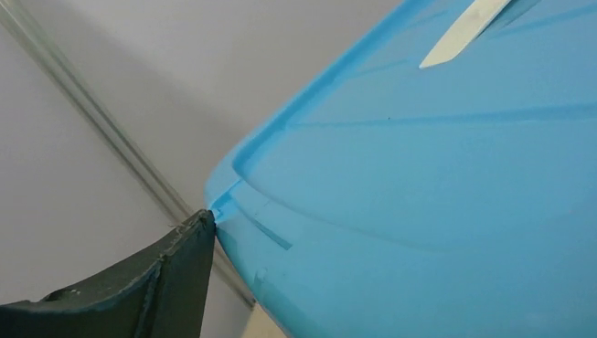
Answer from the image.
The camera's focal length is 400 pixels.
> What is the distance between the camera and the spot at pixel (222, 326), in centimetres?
76.5 centimeters
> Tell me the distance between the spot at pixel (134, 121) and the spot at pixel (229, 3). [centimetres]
28.6 centimeters
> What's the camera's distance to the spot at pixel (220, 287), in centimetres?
80.1 centimeters
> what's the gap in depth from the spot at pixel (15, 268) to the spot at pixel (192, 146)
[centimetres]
19.0 centimeters
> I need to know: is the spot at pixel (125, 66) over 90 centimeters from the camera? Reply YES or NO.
NO
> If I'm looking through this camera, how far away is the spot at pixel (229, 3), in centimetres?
55.2 centimeters
